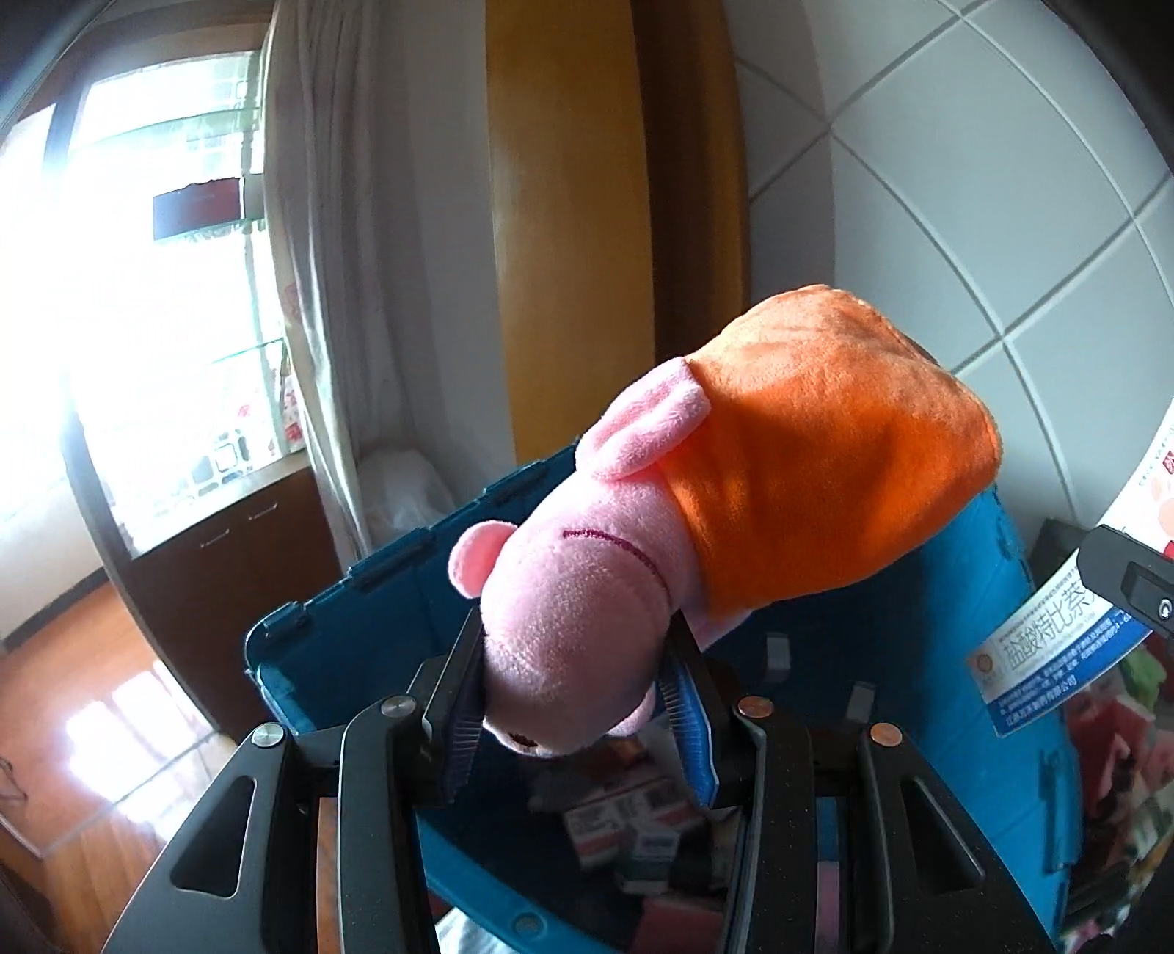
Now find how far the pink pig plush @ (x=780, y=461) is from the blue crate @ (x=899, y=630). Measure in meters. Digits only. 0.520
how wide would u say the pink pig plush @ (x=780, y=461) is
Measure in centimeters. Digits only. 7.1
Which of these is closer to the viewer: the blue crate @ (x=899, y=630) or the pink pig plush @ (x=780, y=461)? pink pig plush
